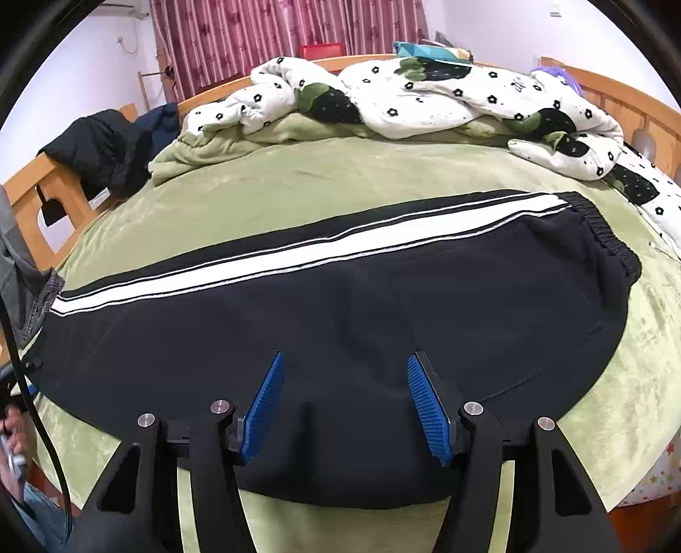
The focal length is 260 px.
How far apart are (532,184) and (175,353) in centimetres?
59.3

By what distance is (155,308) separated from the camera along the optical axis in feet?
0.808

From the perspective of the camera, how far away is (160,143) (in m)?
0.737

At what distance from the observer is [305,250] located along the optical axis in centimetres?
27.6

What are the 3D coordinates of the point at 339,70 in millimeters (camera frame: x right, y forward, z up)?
(-24, 724, 813)

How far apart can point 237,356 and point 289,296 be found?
7.2cm

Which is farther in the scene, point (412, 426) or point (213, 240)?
point (213, 240)

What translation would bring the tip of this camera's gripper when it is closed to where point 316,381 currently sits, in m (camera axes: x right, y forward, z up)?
(-0.022, 0.048, -0.029)

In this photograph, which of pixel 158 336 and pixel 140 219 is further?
pixel 140 219

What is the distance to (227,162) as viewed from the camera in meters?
0.640

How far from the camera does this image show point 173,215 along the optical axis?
44.9 cm

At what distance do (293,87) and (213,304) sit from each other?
65.9cm

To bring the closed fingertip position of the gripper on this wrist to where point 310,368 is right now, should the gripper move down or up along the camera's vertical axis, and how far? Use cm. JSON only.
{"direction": "down", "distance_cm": 2.2}

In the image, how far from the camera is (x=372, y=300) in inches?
8.56

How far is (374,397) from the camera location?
0.162 m

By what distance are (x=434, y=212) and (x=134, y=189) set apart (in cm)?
106.2

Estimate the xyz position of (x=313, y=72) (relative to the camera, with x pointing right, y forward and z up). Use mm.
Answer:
(-91, 542, 604)

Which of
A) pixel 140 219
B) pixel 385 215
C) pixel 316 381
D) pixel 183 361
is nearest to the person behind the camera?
pixel 316 381

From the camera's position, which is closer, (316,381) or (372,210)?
(316,381)

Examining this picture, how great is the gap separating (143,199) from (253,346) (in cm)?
78.7

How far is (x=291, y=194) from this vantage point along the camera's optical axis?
1.324 feet

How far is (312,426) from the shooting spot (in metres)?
0.152

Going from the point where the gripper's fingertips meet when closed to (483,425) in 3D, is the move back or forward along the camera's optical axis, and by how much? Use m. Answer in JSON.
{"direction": "back", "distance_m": 0.065}

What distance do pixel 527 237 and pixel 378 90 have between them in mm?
569

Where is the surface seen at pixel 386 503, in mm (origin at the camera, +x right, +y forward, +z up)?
(24, 113, -124)

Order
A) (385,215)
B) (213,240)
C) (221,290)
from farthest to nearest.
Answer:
(213,240) → (385,215) → (221,290)

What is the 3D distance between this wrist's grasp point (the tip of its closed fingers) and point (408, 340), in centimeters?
7.5
